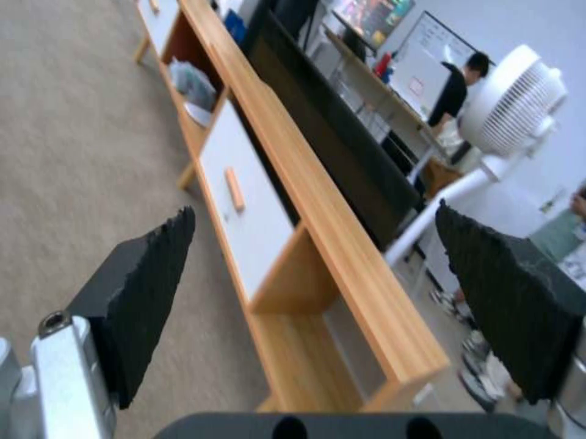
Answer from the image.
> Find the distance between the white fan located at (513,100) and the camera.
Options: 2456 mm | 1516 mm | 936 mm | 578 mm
936 mm
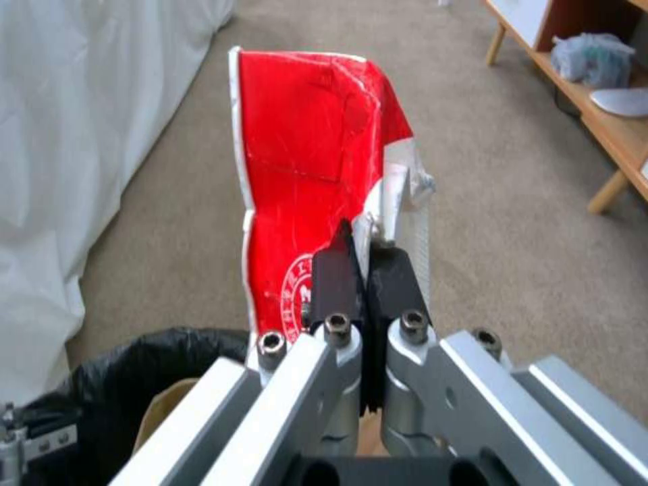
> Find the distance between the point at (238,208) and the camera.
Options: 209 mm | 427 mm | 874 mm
874 mm
